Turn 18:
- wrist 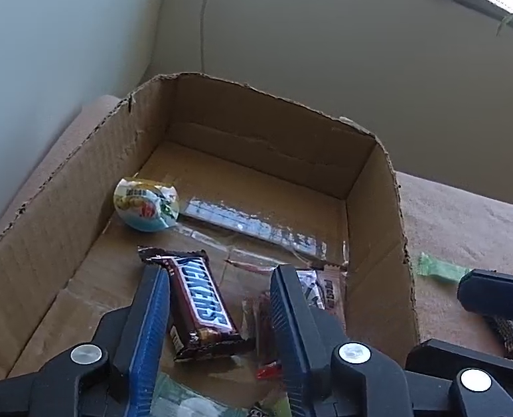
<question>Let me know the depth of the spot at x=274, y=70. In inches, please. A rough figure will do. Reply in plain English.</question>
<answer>Maybe 28 in.</answer>
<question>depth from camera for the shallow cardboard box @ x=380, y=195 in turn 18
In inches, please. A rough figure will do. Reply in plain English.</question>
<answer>10 in from the camera.</answer>
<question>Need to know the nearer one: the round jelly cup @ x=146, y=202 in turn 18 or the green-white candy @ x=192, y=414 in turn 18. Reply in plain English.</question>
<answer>The green-white candy, I think.</answer>
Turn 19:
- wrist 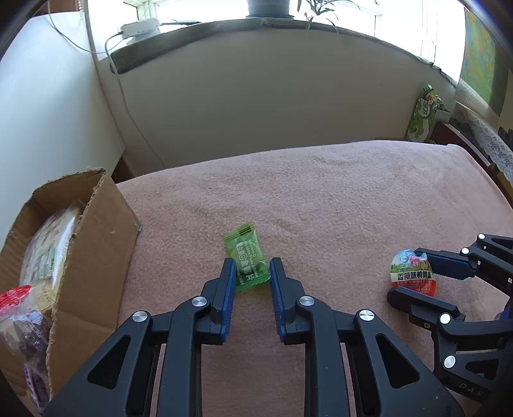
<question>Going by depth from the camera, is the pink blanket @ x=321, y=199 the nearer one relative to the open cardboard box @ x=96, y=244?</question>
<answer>no</answer>
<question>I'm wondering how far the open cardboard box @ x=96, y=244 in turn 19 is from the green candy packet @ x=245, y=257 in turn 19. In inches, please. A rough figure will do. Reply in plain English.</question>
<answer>About 4 in.</answer>
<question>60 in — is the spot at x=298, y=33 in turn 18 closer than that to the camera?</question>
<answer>yes</answer>
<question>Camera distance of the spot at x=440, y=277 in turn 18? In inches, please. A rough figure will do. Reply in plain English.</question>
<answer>The camera is 11 in from the spot at x=440, y=277 in turn 18.</answer>
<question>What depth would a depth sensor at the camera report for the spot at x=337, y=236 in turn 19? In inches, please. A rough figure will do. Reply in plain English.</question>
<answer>Its depth is about 5 in.</answer>
